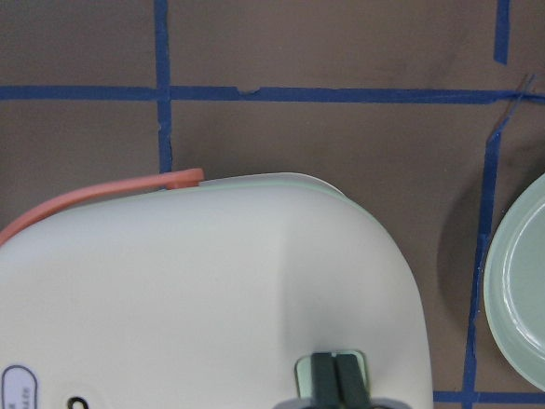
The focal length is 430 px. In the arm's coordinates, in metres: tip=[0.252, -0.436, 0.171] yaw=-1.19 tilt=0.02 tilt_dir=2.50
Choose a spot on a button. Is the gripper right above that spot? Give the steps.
Button: at (306, 374)
Where the gripper would land: (319, 268)
Error right in the image ≈ -0.010 m
Error up in the image ≈ 0.004 m
Image right, in the arm's axes = (cos(yaw), sin(yaw)) = (cos(-1.19), sin(-1.19)) = (0.372, -0.928)
Image up, in the arm's axes = (-sin(yaw), cos(yaw)) = (0.928, 0.372)
Move = error right × image right + error up × image up = -0.010 × (0.372, -0.928) + 0.004 × (0.928, 0.372) = (0.000, 0.011) m
Goal = tip + move = (0.252, -0.436) + (0.000, 0.011) = (0.252, -0.425) m
Distance to move = √(0.000² + 0.011²) = 0.011 m
Lined up (within 0.02 m)? 0.011 < 0.02, so yes
